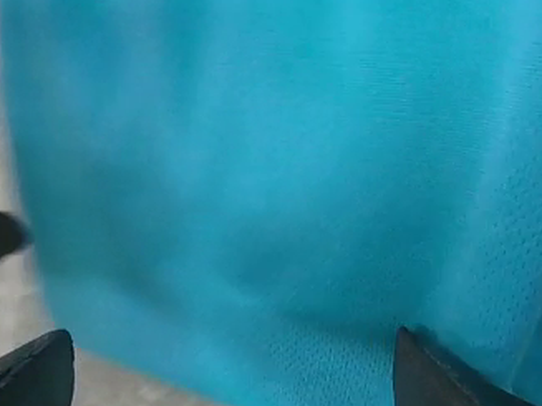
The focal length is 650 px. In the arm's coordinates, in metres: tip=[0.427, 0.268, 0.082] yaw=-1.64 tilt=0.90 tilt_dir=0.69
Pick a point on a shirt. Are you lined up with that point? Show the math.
Shirt: at (340, 136)
Going straight down, the gripper lands at: (314, 310)
Error right in the picture ≈ 0.005 m
Error up in the picture ≈ 0.045 m
Picture right, in the arm's axes = (cos(yaw), sin(yaw)) = (cos(-1.64), sin(-1.64)) = (-0.069, -0.998)
Picture up, in the arm's axes = (-sin(yaw), cos(yaw)) = (0.998, -0.069)
Move = error right × picture right + error up × picture up = 0.005 × (-0.069, -0.998) + 0.045 × (0.998, -0.069) = (0.045, -0.008) m
Target = tip + move = (0.427, 0.268) + (0.045, -0.008) = (0.472, 0.260) m
Distance to move = √(0.045² + (-0.008)²) = 0.046 m
Lined up (within 0.02 m)? 0.046 ≥ 0.02, so no
